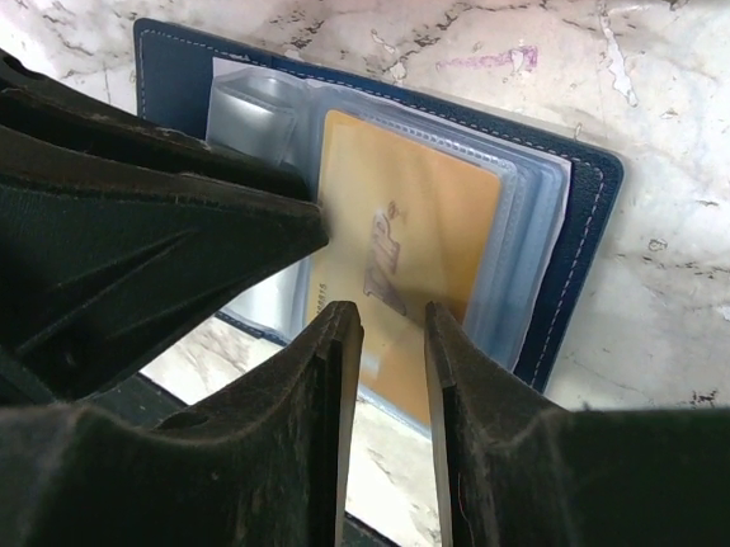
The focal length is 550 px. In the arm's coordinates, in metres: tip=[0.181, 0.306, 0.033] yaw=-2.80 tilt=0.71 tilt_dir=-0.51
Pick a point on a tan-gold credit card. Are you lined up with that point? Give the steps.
Tan-gold credit card: at (427, 217)
Going straight down, the gripper lands at: (409, 299)
Error right in the image ≈ 0.006 m
Error up in the image ≈ 0.025 m
Image right, in the arm's axes = (cos(yaw), sin(yaw)) = (cos(-2.80), sin(-2.80)) = (-0.942, -0.335)
Image up, in the arm's axes = (-sin(yaw), cos(yaw)) = (0.335, -0.942)
Move = error right × image right + error up × image up = 0.006 × (-0.942, -0.335) + 0.025 × (0.335, -0.942) = (0.003, -0.026) m
Target = tip + move = (0.181, 0.306) + (0.003, -0.026) = (0.184, 0.280) m
Length of the move = √(0.003² + (-0.026)²) = 0.026 m
Lined up (within 0.02 m)? 0.026 ≥ 0.02, so no
